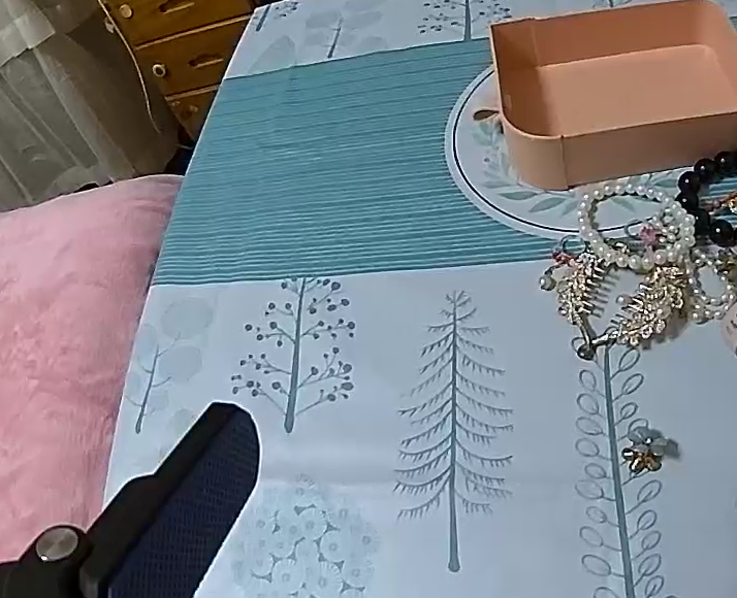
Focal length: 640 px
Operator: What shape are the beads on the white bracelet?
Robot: The beads on the white bracelet are round.
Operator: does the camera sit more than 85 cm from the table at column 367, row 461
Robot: no
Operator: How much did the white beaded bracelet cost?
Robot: I can't tell from the photo how much the bracelet cost.
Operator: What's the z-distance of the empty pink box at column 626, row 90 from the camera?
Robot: The empty pink box at column 626, row 90 sits about 41.8 cm away.
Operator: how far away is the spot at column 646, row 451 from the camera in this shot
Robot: That's 29.2 cm.
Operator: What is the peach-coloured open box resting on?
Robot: The box is resting on the patterned tablecloth.
